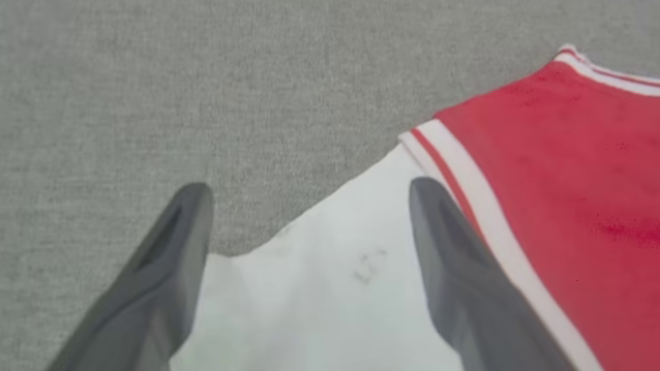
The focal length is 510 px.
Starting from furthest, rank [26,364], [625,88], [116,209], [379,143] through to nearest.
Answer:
[625,88], [379,143], [116,209], [26,364]

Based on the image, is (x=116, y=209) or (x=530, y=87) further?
(x=530, y=87)

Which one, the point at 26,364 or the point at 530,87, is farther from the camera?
the point at 530,87

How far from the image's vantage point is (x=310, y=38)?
0.22 meters

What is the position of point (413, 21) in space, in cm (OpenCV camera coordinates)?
(3.9, -7.8, 23.6)

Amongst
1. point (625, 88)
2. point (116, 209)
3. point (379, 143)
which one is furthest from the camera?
point (625, 88)

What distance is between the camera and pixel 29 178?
176 millimetres

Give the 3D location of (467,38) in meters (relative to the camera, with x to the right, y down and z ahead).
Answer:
(0.064, -0.069, 0.235)

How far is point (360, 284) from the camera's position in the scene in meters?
0.17

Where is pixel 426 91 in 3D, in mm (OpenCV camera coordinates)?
(41, -40, 216)

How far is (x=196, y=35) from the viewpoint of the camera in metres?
0.21

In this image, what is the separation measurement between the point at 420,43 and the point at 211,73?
9.4 cm

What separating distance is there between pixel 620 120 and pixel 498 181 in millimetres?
73

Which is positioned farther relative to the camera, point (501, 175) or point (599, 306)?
point (501, 175)

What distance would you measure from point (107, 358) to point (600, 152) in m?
0.20

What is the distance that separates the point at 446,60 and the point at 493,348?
177 mm

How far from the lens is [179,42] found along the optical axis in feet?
0.69

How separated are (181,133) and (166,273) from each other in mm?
119

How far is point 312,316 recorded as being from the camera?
162 millimetres

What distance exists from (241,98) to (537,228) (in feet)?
0.40

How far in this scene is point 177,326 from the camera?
0.280 ft

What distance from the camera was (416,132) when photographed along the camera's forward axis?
19.9cm

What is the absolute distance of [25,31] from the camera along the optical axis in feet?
0.67
